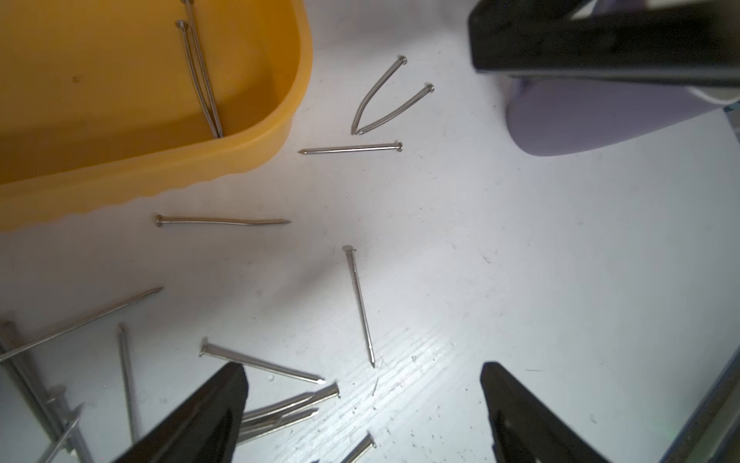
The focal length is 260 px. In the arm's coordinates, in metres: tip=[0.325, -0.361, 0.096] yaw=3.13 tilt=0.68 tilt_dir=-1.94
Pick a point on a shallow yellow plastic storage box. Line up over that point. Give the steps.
Shallow yellow plastic storage box: at (106, 137)
Spot straight below the gripper: (334, 329)
Offset right in the image ≈ -0.134 m
Offset up in the image ≈ 0.106 m
Image right, in the arm's axes = (cos(yaw), sin(yaw)) = (cos(3.13), sin(3.13)) = (-1.000, 0.012)
Image up, in the arm's axes = (-sin(yaw), cos(yaw)) = (-0.012, -1.000)
Move = offset right · image right + offset up · image up = -0.134 · (-1.000, 0.012) + 0.106 · (-0.012, -1.000) = (0.133, -0.108) m
Goal = tip + move = (0.325, -0.361) + (0.133, -0.108) = (0.458, -0.469) m
Length of the move = √(0.133² + (-0.108)²) = 0.171 m
Lined up to begin with (within 0.02 m)? 0.171 ≥ 0.02, so no
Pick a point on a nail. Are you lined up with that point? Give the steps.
Nail: at (397, 145)
Spot straight below the gripper: (334, 329)
Offset right in the image ≈ 0.045 m
Offset up in the image ≈ 0.123 m
Image right, in the arm's axes = (cos(yaw), sin(yaw)) = (cos(3.13), sin(3.13)) = (-1.000, 0.012)
Image up, in the arm's axes = (-sin(yaw), cos(yaw)) = (-0.012, -1.000)
Move = offset right · image right + offset up · image up = 0.045 · (-1.000, 0.012) + 0.123 · (-0.012, -1.000) = (-0.046, -0.122) m
Goal = tip + move = (0.325, -0.361) + (-0.046, -0.122) = (0.279, -0.483) m
Length of the move = √((-0.046)² + (-0.122)²) = 0.130 m
Lined up (within 0.02 m)? 0.130 ≥ 0.02, so no
